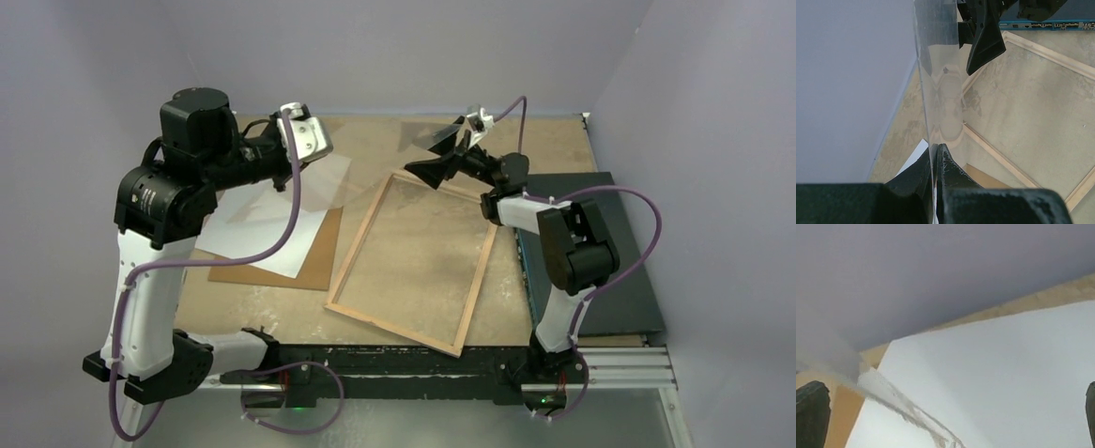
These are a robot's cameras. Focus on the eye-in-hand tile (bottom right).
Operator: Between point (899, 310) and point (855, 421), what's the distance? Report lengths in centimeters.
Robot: 25.0 cm
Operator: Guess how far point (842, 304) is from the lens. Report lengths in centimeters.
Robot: 76.9 cm
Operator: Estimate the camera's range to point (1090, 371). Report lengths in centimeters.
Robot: 54.3 cm
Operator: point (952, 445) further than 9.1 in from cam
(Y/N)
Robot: Y
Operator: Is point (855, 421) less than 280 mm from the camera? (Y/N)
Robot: N
